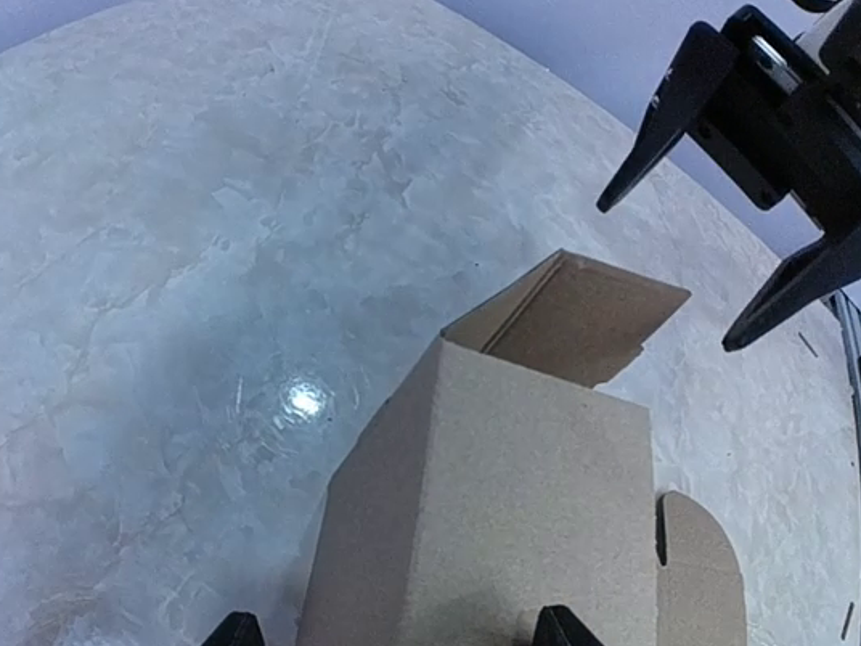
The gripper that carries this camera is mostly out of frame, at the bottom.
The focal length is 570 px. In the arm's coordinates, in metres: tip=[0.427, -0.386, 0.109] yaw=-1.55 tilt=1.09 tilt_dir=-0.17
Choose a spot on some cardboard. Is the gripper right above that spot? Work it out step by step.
Cardboard: at (490, 498)
Where the gripper would land: (397, 635)
Offset right in the picture ≈ 0.018 m
Offset up in the picture ≈ 0.026 m
Picture right, in the arm's axes = (cos(yaw), sin(yaw)) = (cos(-1.55), sin(-1.55)) = (0.021, -1.000)
Picture up, in the arm's axes = (-sin(yaw), cos(yaw)) = (1.000, 0.021)
Move = offset right × picture right + offset up × picture up = 0.018 × (0.021, -1.000) + 0.026 × (1.000, 0.021) = (0.026, -0.017) m
New position = tip + move = (0.427, -0.386) + (0.026, -0.017) = (0.453, -0.403) m
Distance to move = √(0.026² + (-0.017)²) = 0.031 m
Lined up (within 0.02 m)? 0.031 ≥ 0.02, so no
